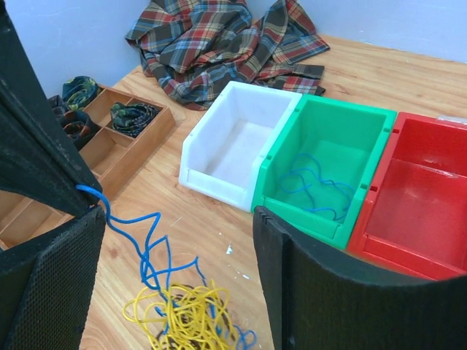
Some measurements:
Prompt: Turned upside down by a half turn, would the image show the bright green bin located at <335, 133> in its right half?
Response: no

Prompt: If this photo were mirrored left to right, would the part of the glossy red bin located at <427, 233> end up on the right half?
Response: no

